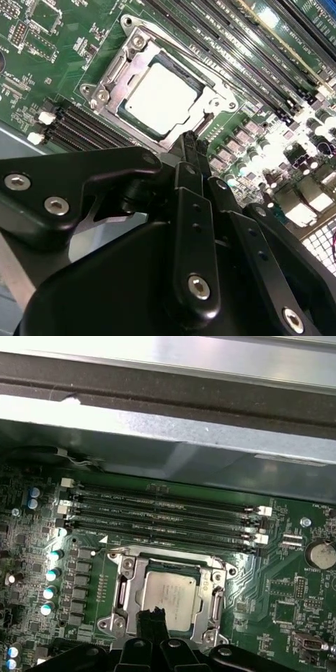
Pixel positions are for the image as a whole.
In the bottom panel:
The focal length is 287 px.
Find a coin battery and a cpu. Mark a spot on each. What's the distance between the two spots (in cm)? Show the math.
Coin battery: pixel (320, 555), depth ≈ 21.6 cm
Cpu: pixel (170, 594), depth ≈ 21.5 cm
Difference across the image ≈ 11.9 cm
Depth difference = 21.6 − 21.5 = 0.1 cm
Total distance = √(difference across the image² + depth difference²) = √(11.9² + 0.1²) = 11.9 cm
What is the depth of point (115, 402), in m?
0.079
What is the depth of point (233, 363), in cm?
25.3
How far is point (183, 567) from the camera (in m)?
0.220
